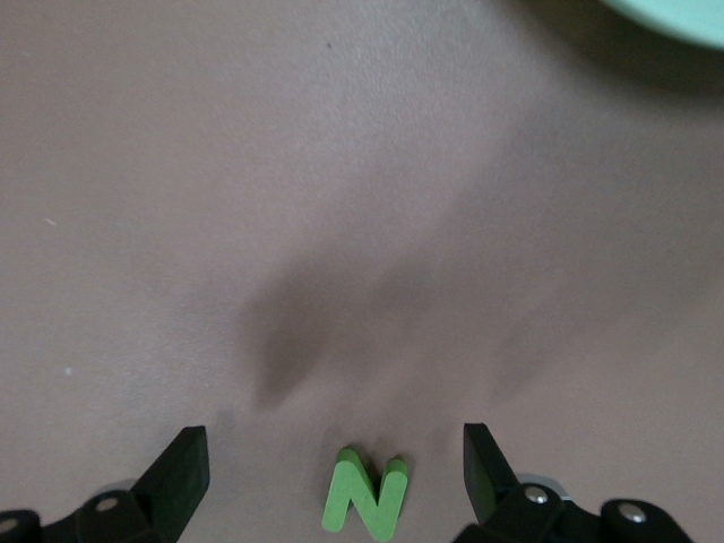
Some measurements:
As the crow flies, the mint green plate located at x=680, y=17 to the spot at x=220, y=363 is 19 cm.
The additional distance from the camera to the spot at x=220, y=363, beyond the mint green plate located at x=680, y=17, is 5 cm.
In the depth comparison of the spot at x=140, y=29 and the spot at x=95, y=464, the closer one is the spot at x=140, y=29.
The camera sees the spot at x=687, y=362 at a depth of 17 cm.
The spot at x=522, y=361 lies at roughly 17 cm from the camera.
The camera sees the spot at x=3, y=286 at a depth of 17 cm.
